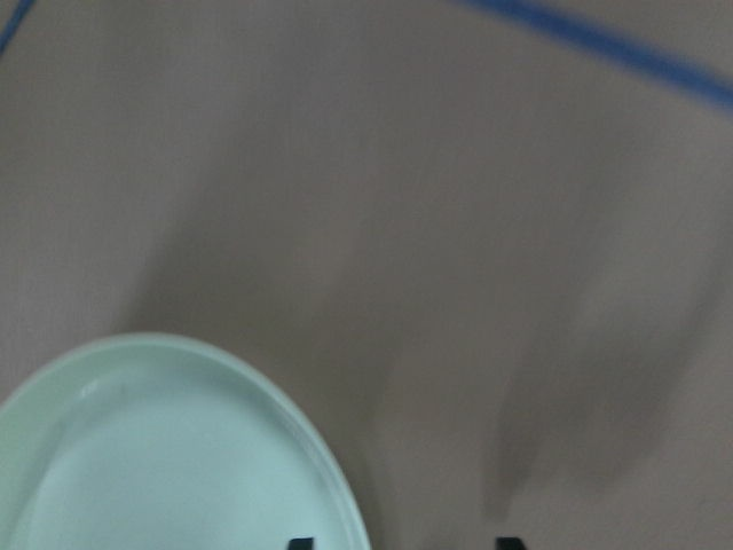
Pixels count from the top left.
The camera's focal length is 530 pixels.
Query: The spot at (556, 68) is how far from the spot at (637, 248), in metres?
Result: roughly 0.074 metres
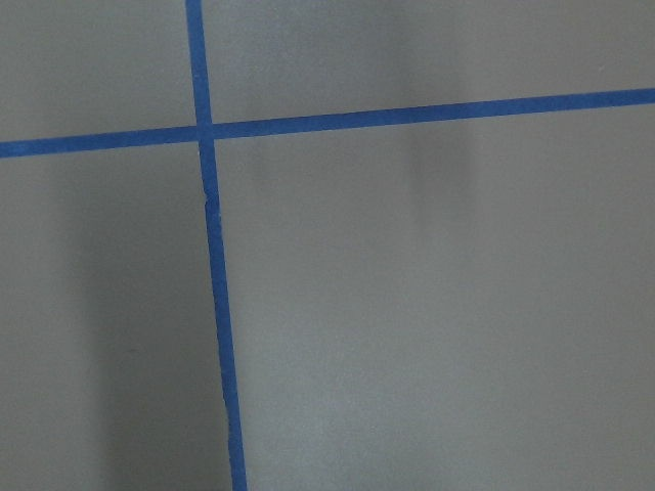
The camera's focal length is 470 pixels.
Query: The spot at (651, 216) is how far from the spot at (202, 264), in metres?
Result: roughly 0.309 metres
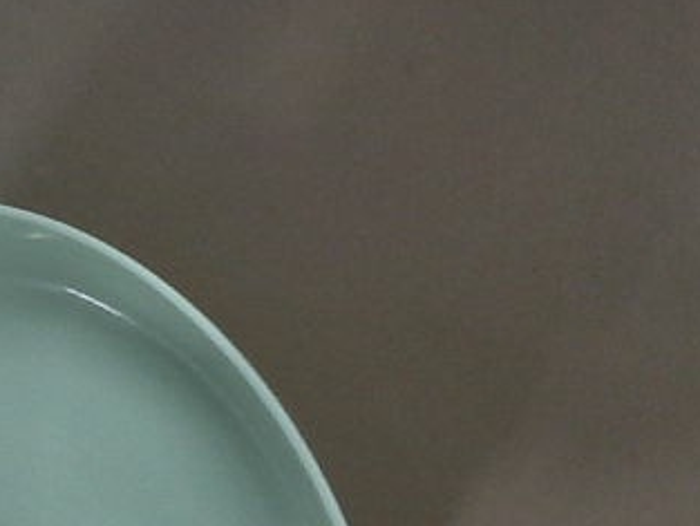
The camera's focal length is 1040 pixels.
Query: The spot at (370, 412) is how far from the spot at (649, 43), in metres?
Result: roughly 0.103 metres
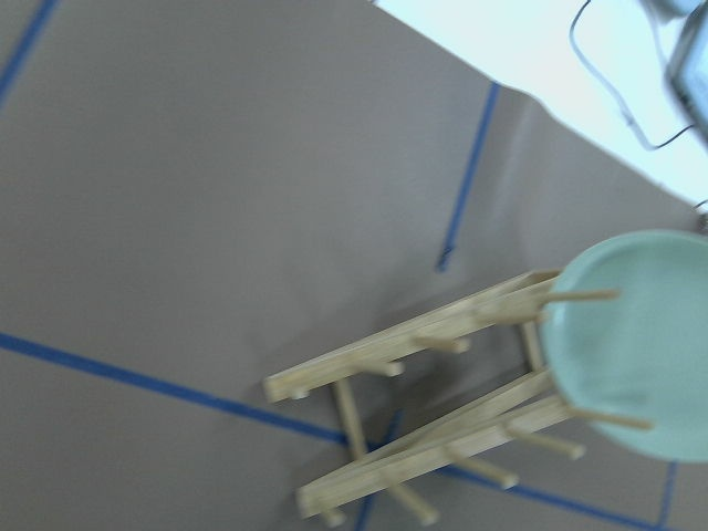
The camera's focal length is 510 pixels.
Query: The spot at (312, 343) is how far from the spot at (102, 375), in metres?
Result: roughly 0.170 metres
